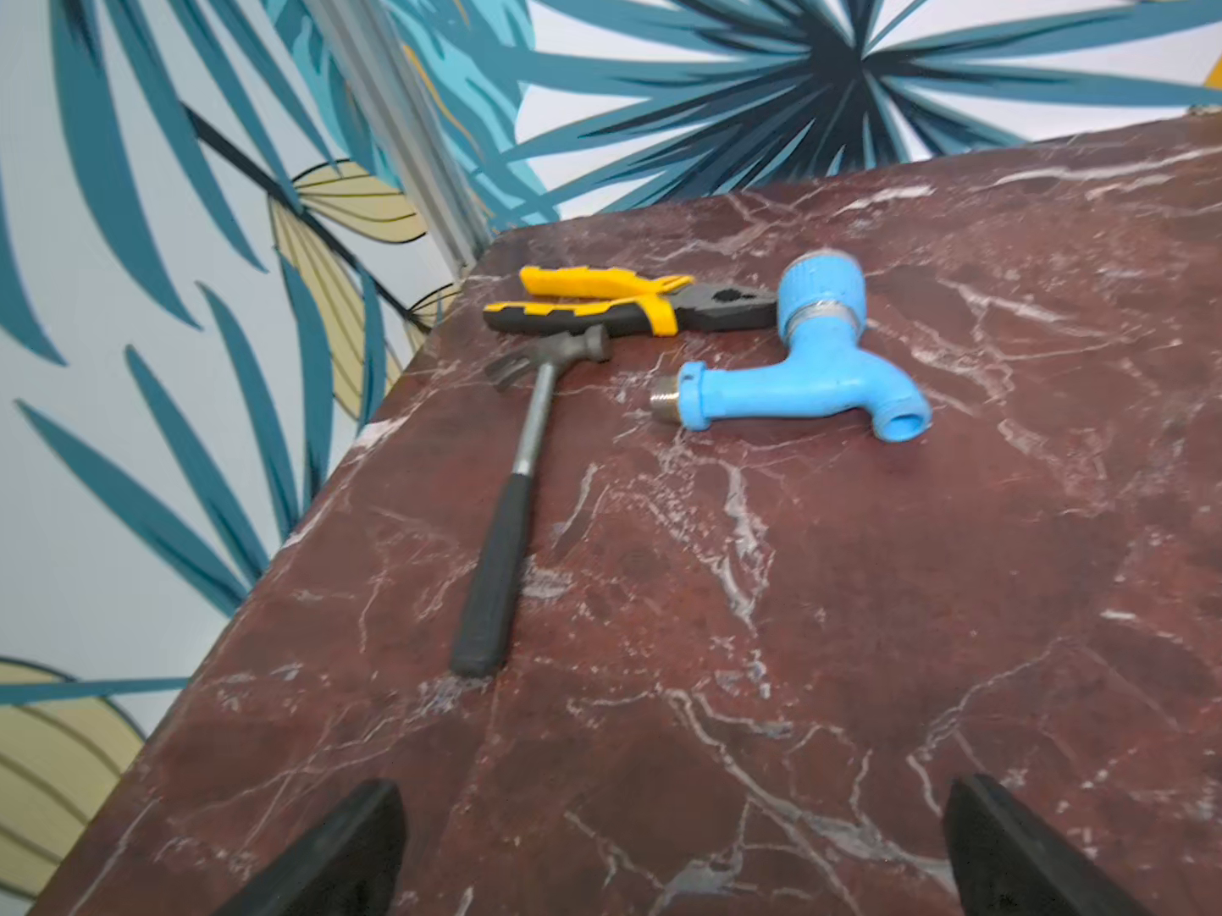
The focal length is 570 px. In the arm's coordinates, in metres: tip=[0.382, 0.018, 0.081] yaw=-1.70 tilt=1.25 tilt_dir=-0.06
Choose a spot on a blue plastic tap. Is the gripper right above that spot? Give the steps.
Blue plastic tap: at (812, 384)
Where the gripper would land: (727, 892)
Error right in the image ~ 0.048 m
Error up in the image ~ 0.150 m
Image right, in the arm's axes = (cos(yaw), sin(yaw)) = (cos(-1.70), sin(-1.70)) = (-0.129, -0.992)
Image up, in the arm's axes = (-sin(yaw), cos(yaw)) = (0.992, -0.129)
Move = error right * image right + error up * image up = 0.048 * (-0.129, -0.992) + 0.150 * (0.992, -0.129) = (0.143, -0.067) m
Target = tip + move = (0.382, 0.018) + (0.143, -0.067) = (0.525, -0.049) m
Length of the move = sqrt(0.143**2 + (-0.067)**2) = 0.158 m
Lined up (within 0.02 m)? 0.158 >= 0.02, so no
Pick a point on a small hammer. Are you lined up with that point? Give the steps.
Small hammer: at (512, 517)
Where the gripper would land: (727, 892)
Error right in the image ~ -0.078 m
Error up in the image ~ 0.121 m
Image right, in the arm's axes = (cos(yaw), sin(yaw)) = (cos(-1.70), sin(-1.70)) = (-0.129, -0.992)
Image up, in the arm's axes = (-sin(yaw), cos(yaw)) = (0.992, -0.129)
Move = error right * image right + error up * image up = -0.078 * (-0.129, -0.992) + 0.121 * (0.992, -0.129) = (0.130, 0.062) m
Target = tip + move = (0.382, 0.018) + (0.130, 0.062) = (0.512, 0.080) m
Length of the move = sqrt(0.130**2 + 0.062**2) = 0.144 m
Lined up (within 0.02 m)? 0.144 >= 0.02, so no
